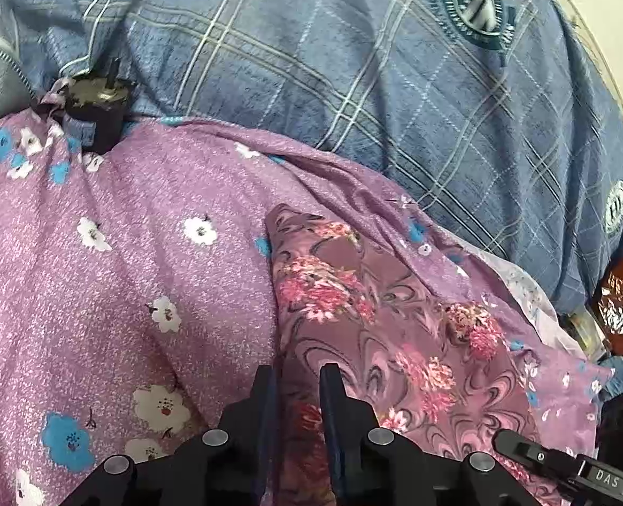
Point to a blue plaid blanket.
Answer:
[320,42]

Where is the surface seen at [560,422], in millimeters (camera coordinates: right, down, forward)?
(432, 270, 385)

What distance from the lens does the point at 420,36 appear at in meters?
0.259

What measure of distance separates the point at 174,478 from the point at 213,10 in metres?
0.317

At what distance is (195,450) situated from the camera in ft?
0.212

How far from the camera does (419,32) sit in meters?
0.256

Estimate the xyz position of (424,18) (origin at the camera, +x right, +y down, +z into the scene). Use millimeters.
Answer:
(111, -231, 248)

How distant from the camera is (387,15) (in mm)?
244

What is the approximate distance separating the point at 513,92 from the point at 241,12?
29.9 centimetres

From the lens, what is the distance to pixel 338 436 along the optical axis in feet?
0.252

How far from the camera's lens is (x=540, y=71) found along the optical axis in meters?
0.279

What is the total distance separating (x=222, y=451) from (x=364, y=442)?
0.035m

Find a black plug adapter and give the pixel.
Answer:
(95, 106)

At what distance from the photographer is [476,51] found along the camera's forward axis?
270 mm

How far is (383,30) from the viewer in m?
0.253

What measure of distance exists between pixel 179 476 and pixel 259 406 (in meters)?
0.035
